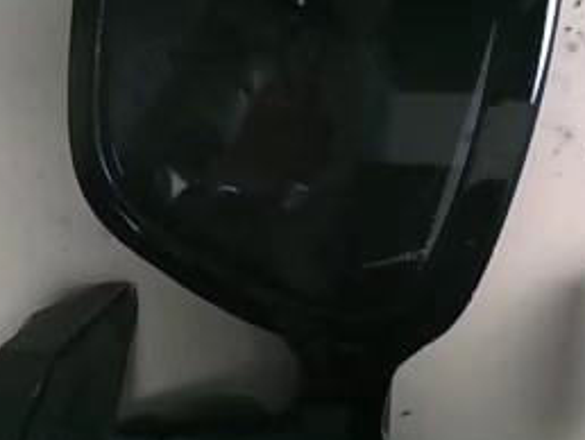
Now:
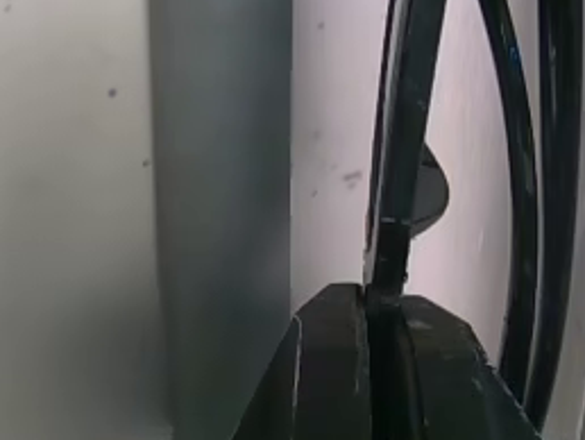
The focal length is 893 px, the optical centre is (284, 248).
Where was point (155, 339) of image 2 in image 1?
out of view
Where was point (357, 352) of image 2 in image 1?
on the gripper
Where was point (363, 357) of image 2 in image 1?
on the gripper
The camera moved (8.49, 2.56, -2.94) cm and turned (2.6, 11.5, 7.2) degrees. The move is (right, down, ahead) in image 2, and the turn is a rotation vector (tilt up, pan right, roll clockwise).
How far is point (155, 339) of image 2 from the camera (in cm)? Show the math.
In image 1: out of view, so can't triangulate
Estimated depth ≈ 20.2 cm
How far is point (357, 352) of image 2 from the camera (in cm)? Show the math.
In image 1: it moves with the camera, so can't triangulate
Estimated depth ≈ 10.8 cm
